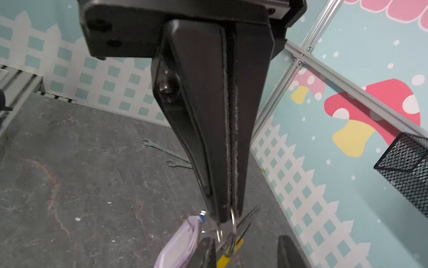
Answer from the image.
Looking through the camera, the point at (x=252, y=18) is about 98 mm away.
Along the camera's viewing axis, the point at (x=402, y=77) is 530 mm out.
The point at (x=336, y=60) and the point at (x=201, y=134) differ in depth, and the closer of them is the point at (x=201, y=134).
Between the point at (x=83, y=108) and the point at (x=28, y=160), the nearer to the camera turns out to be the point at (x=28, y=160).
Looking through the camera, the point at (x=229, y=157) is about 100 mm away.
